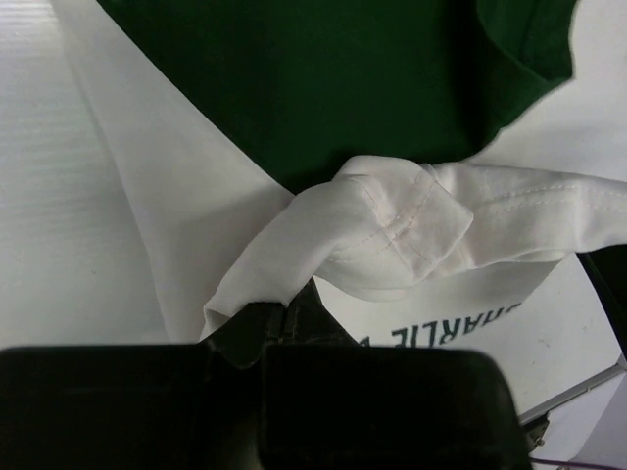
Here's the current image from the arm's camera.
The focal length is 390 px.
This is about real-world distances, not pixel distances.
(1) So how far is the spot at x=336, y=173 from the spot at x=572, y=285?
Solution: 13.5 inches
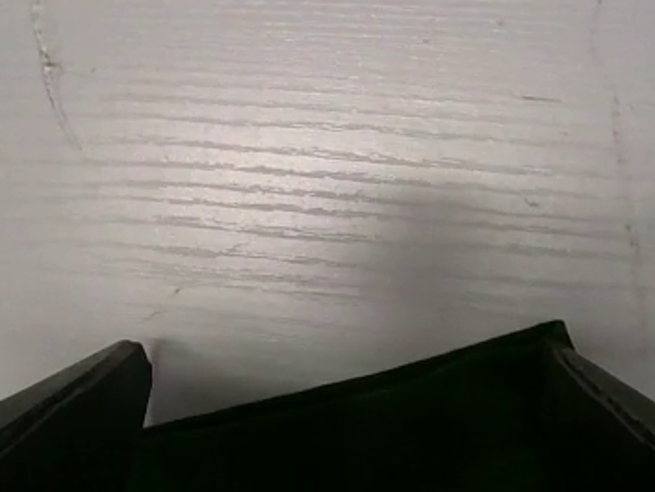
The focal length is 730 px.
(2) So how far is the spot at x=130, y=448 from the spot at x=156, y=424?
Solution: 0.6 inches
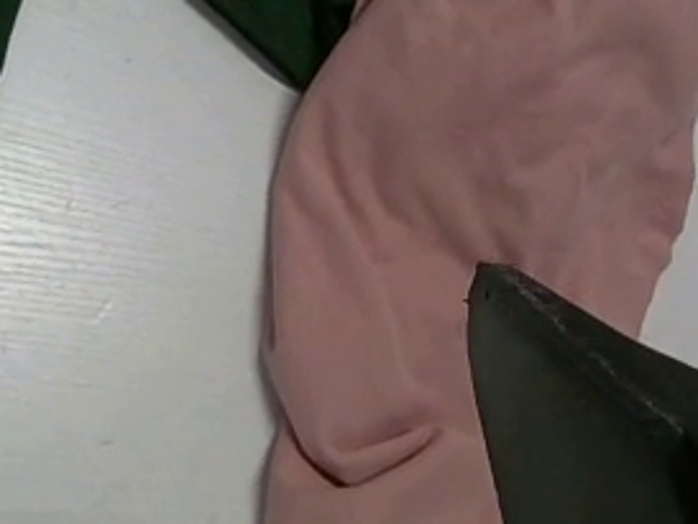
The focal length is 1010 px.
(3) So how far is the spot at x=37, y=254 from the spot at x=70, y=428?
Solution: 2.3 inches
